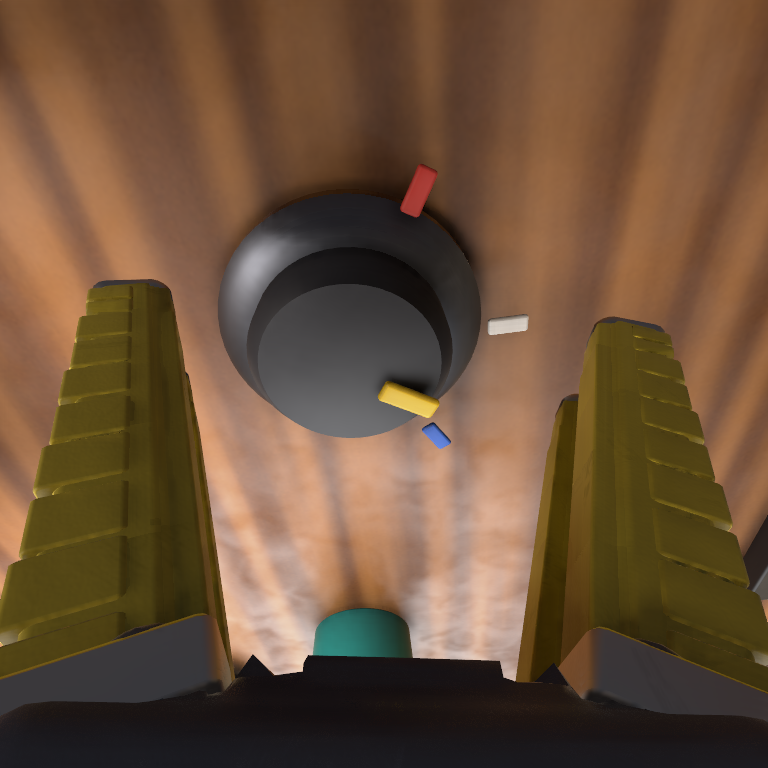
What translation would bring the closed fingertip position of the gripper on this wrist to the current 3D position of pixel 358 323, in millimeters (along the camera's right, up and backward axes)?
(-10, 15, -27)

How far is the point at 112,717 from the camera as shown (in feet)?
0.149

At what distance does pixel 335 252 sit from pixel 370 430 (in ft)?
0.262

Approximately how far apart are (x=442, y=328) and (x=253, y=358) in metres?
0.079

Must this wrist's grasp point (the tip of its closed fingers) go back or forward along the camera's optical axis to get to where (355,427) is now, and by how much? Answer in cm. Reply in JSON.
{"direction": "forward", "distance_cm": 5.9}

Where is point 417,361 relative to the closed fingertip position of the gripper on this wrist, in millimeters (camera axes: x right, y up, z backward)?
(14, 1, -40)

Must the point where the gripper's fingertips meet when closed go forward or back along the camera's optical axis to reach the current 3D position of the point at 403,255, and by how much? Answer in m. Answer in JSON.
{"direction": "forward", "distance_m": 0.040}

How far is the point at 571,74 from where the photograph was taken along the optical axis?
0.553 ft

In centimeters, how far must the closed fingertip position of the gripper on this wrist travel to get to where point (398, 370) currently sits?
4.0

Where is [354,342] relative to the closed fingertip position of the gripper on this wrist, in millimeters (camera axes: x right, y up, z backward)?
(-11, 8, -31)

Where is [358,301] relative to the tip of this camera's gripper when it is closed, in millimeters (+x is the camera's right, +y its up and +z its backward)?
(-9, 22, -24)

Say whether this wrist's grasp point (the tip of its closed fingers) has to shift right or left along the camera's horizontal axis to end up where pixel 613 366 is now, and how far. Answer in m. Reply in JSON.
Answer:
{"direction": "right", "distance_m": 0.058}

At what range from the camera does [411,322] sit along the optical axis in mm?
177

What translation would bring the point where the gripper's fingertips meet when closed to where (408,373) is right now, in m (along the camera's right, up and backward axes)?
(0.010, -0.004, -0.042)

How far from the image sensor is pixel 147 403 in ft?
0.285

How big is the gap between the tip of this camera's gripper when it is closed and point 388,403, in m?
0.048

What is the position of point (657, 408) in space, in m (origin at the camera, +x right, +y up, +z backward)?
(0.060, -0.005, -0.100)

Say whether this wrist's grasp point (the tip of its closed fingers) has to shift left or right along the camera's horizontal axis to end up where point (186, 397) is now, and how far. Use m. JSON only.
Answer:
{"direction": "left", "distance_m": 0.042}

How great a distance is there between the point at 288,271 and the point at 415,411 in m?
0.077

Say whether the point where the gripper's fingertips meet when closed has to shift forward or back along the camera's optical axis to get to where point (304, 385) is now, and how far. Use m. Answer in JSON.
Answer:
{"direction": "forward", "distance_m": 0.042}
